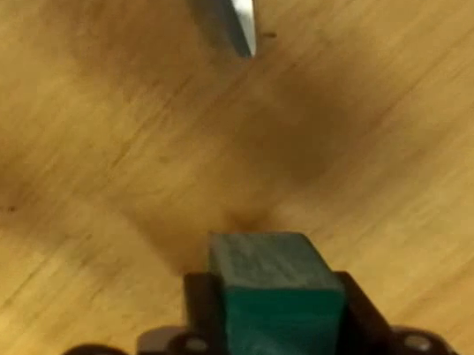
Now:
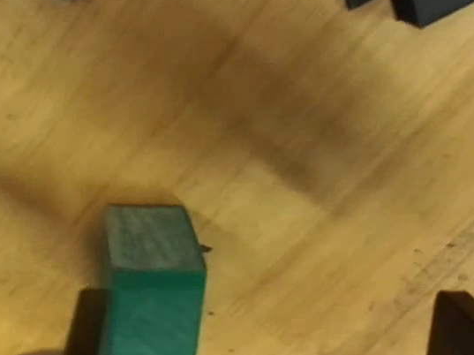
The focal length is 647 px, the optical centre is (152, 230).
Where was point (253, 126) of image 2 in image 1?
[396, 186]
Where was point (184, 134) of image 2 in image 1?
[328, 189]
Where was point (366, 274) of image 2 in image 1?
out of view
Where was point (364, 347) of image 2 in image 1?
out of view
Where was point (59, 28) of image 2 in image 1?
[227, 80]
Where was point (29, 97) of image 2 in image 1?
[185, 144]
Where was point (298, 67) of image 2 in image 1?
[450, 133]
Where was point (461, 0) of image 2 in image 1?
out of view
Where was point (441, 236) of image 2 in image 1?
out of view
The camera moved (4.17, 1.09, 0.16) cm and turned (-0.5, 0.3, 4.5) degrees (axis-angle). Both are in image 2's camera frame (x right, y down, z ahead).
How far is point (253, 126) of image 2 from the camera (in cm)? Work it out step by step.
In image 1: (396, 186)
Lens distortion: small
Without the rotation = (396, 186) rotated by (0.5, -0.3, -4.5) degrees = (388, 162)
Shift in x = 388 − 253 = 135 px
Pixels from centre = 388 − 152 = 236 px
Depth = (focal length × move right − pixels from centre × move ahead) ÷ shift = (647 × 4.17 − 236 × 0.16) ÷ 135 = (2697.99 − 37.76) ÷ 135 = 2660.23 ÷ 135 = 19.7 cm
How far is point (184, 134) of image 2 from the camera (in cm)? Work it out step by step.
In image 1: (328, 189)
Lens distortion: small
Without the rotation = (328, 189) rotated by (0.5, -0.3, -4.5) degrees = (321, 170)
Shift in x = 321 − 184 = 137 px
Pixels from centre = 321 − 152 = 169 px
Depth = (focal length × move right − pixels from centre × move ahead) ÷ shift = (647 × 4.17 − 169 × 0.16) ÷ 137 = (2697.99 − 27.04) ÷ 137 = 2670.95 ÷ 137 = 19.5 cm
